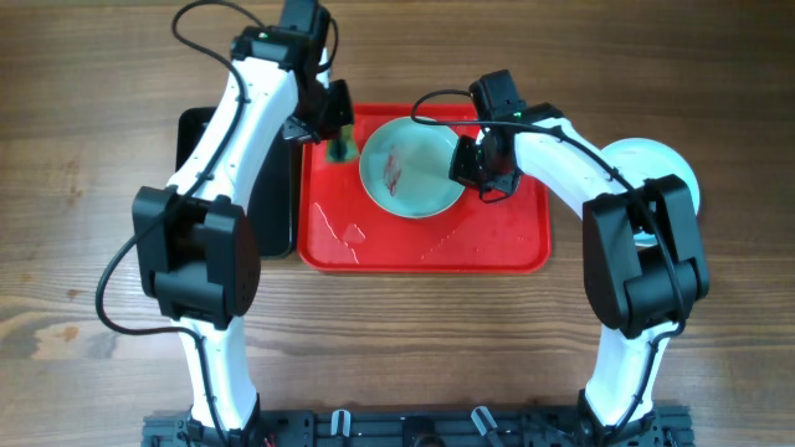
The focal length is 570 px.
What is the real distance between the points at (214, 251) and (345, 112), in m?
0.341
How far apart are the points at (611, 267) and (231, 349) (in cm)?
38.7
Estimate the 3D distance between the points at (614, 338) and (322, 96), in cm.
44.6
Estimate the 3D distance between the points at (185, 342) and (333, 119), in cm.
34.8
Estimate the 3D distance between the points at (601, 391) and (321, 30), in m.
0.543
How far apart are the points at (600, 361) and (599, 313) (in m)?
0.119
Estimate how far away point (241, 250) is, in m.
0.501
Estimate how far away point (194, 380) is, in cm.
61.6
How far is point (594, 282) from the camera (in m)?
0.534
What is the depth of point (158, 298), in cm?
52.7
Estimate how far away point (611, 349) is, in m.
0.592
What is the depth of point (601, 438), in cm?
68.6
